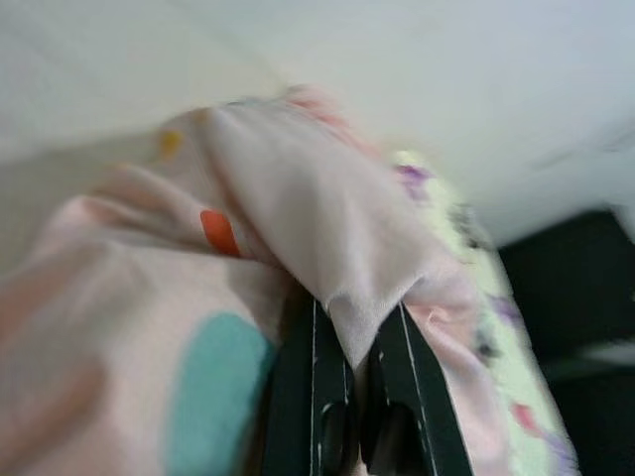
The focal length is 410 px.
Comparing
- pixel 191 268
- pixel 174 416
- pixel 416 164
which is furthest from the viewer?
pixel 416 164

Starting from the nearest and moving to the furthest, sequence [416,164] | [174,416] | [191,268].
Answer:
[174,416]
[191,268]
[416,164]

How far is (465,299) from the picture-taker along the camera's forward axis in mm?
117

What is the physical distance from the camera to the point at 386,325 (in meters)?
0.080

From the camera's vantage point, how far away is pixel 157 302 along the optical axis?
2.95 inches

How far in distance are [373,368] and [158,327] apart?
39 millimetres

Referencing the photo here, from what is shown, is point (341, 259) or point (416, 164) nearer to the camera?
point (341, 259)

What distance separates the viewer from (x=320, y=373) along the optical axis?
2.83 inches

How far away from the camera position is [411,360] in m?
0.074

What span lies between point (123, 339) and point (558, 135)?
1.073 m

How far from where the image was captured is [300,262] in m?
0.092

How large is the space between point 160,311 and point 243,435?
0.027 metres

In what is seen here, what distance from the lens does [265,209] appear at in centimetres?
10.7

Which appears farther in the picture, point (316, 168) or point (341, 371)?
point (316, 168)

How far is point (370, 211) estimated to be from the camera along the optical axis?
4.05 inches

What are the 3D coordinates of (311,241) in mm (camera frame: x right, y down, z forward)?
(-2, 1, 95)

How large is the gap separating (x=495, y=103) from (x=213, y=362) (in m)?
0.913

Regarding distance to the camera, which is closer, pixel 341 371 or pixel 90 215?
pixel 341 371

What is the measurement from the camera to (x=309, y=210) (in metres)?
0.103

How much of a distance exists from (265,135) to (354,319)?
0.264 feet

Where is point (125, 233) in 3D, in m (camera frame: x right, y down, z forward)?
(-0.057, -0.001, 0.118)

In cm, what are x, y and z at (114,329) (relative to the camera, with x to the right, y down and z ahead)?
(-3.5, 1.6, 6.8)
